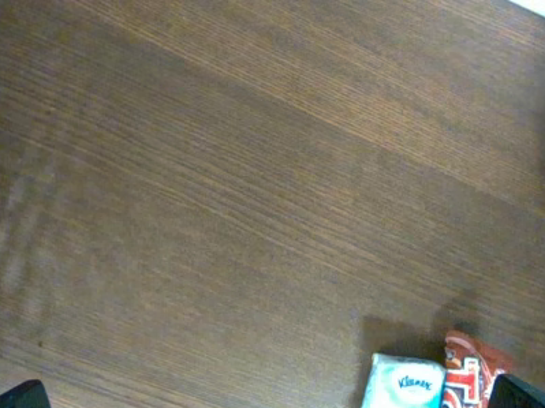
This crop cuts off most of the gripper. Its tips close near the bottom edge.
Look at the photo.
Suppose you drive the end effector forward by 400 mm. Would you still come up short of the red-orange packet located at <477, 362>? no
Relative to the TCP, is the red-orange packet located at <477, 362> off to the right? yes
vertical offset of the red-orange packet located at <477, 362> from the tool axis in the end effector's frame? 154 mm down
